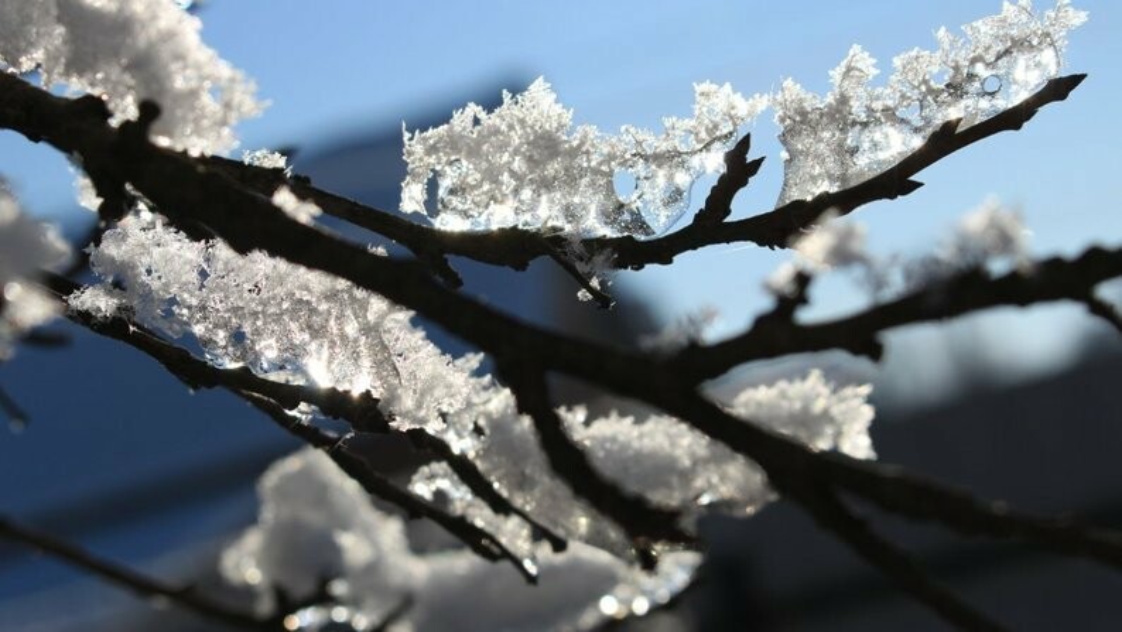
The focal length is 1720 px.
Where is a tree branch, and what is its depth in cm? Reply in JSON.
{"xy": [681, 238], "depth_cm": 23.9}
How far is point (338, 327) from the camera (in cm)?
24.4
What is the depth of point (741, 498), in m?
0.224
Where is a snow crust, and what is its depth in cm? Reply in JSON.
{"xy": [568, 164], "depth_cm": 24.0}
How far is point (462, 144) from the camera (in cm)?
24.5
